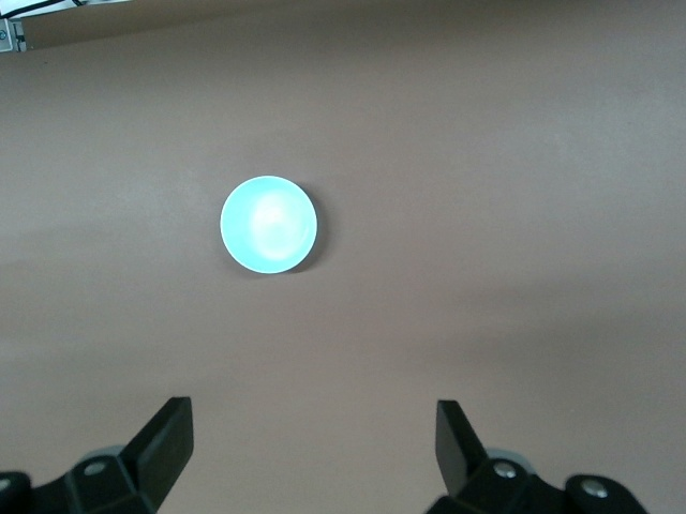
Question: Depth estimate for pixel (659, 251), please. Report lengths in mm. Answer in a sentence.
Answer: Pixel (659, 251) appears at a camera distance of 538 millimeters.

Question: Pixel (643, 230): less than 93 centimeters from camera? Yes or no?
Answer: yes

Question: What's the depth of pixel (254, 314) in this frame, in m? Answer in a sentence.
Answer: The estimated depth of pixel (254, 314) from the camera is 0.567 meters.

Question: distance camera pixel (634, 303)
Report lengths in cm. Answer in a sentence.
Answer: The camera sees pixel (634, 303) at a depth of 54.5 centimeters.

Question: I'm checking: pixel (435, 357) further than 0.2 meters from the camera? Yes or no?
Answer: yes

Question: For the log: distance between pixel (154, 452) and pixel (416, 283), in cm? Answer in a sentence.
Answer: Measured in 3D, the distance from pixel (154, 452) to pixel (416, 283) is 46.1 centimeters.

